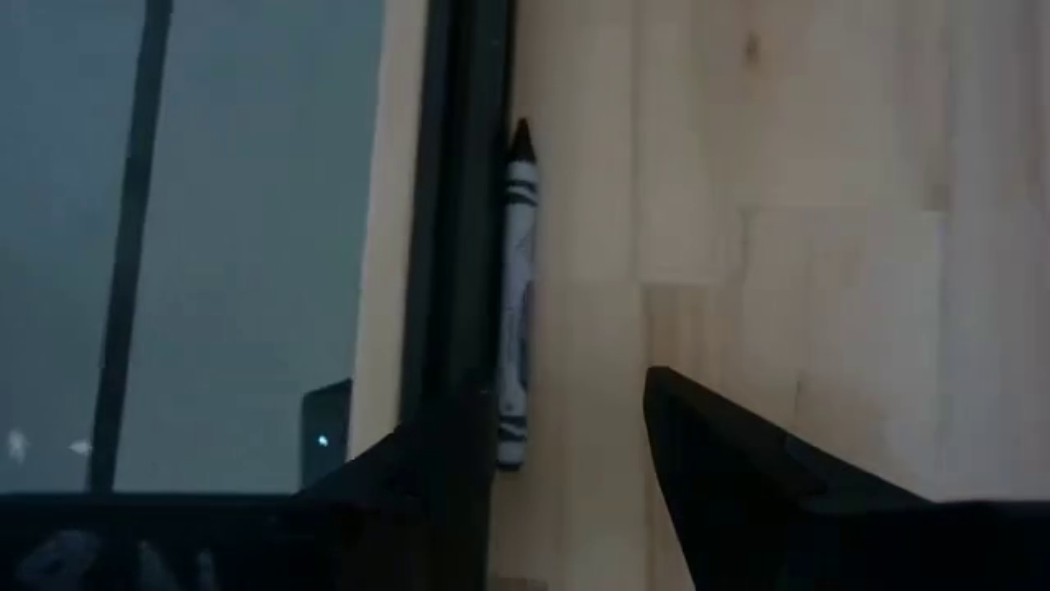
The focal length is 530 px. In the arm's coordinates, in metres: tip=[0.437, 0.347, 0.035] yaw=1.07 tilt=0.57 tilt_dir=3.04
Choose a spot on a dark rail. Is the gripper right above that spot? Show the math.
Dark rail: at (451, 230)
Where the gripper would land: (592, 392)
Gap right in the image ≈ -0.028 m
Gap up in the image ≈ 0.036 m
Image right, in the arm's axes = (cos(yaw), sin(yaw)) = (cos(1.07), sin(1.07)) = (0.480, 0.877)
Image up, in the arm's axes = (-sin(yaw), cos(yaw)) = (-0.877, 0.480)
Move = gap right × image right + gap up × image up = -0.028 × (0.480, 0.877) + 0.036 × (-0.877, 0.480) = (-0.045, -0.007) m
Target = tip + move = (0.437, 0.347) + (-0.045, -0.007) = (0.392, 0.340) m
Length of the move = √((-0.045)² + (-0.007)²) = 0.046 m
Lined up (within 0.02 m)? 0.046 ≥ 0.02, so no
